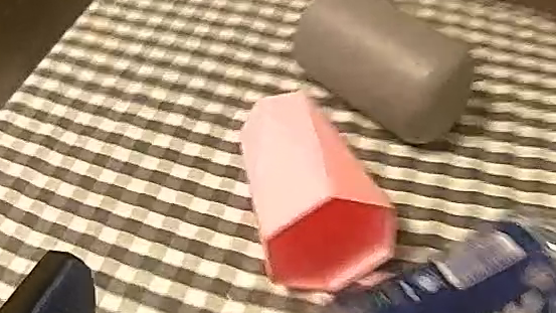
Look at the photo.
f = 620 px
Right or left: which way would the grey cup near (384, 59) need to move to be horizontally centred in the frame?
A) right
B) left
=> B) left
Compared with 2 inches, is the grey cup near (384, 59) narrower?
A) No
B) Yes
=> A) No
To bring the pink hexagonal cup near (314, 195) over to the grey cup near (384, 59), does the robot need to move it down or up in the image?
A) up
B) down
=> A) up
